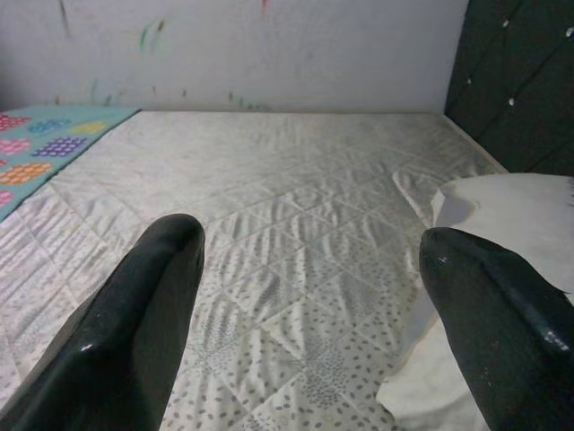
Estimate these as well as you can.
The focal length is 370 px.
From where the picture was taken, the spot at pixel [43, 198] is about 88.3 cm away.
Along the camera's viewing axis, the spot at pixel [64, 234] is 75.6 cm out.
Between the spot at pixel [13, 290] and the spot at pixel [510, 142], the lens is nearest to the spot at pixel [13, 290].
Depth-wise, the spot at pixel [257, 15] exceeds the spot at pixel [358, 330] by 75.0 cm.
